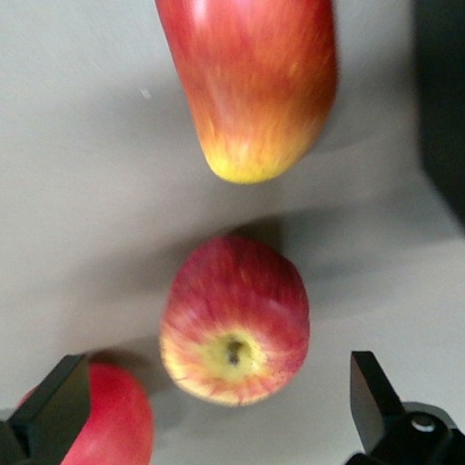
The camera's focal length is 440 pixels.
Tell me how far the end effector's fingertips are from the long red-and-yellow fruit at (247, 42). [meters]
Looks like 0.114 m.
